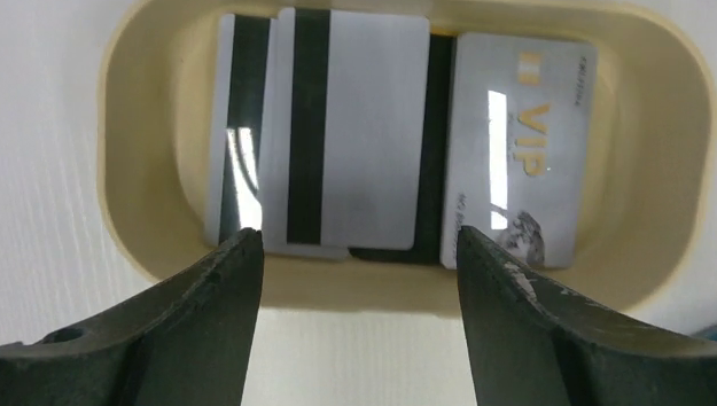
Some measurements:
i need the depth for the point at x=65, y=304
A) 11.0cm B) 20.4cm C) 6.0cm
B
Compute the depth of the point at x=319, y=47 in camera coordinates.
A) 17.7cm B) 11.0cm C) 28.6cm D) 46.3cm
A
I need to know: is the point at x=174, y=38 over 10cm from the camera?
A) No B) Yes
B
how far between the point at x=174, y=38 and the point at x=472, y=98
A) 6.7cm B) 18.6cm C) 11.1cm D) 4.0cm
C
distance from camera to the point at x=606, y=346?
A) 1.9cm B) 6.4cm C) 3.4cm
B
Can you tell how far the point at x=262, y=77 is from the camera?
A) 17.9cm B) 10.0cm
A
